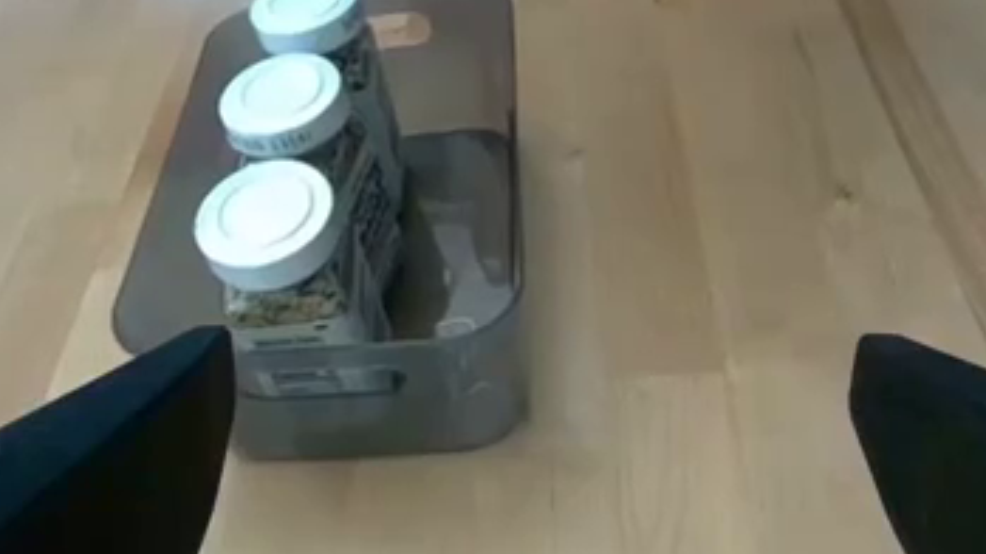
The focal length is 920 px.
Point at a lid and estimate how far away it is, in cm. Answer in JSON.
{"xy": [264, 230], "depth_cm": 27.9}
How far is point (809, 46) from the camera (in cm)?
46.3
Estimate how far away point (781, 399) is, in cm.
33.4
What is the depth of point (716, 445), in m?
0.326
